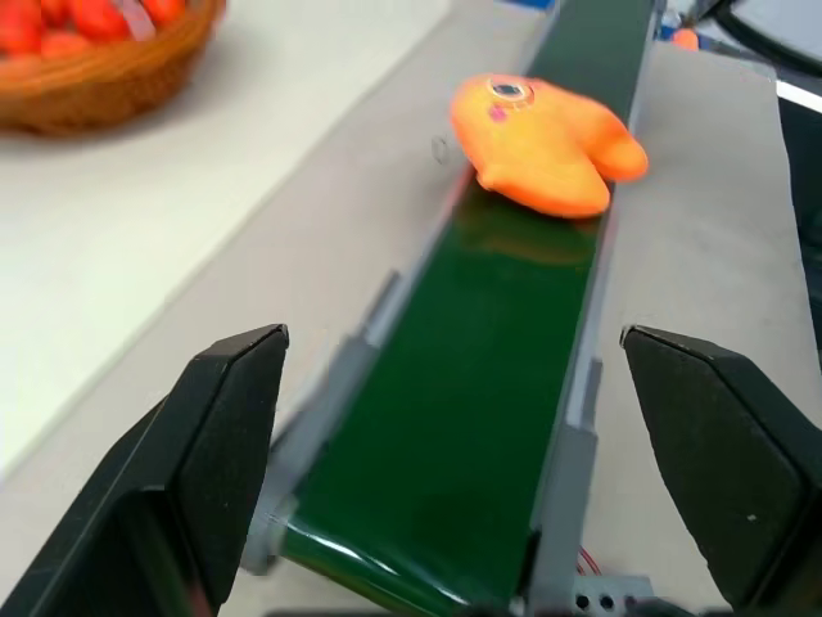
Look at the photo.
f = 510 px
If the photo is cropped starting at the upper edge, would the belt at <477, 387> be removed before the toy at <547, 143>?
no
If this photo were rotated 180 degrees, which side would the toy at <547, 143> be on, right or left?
left
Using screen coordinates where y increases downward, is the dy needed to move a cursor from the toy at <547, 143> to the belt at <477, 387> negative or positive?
positive
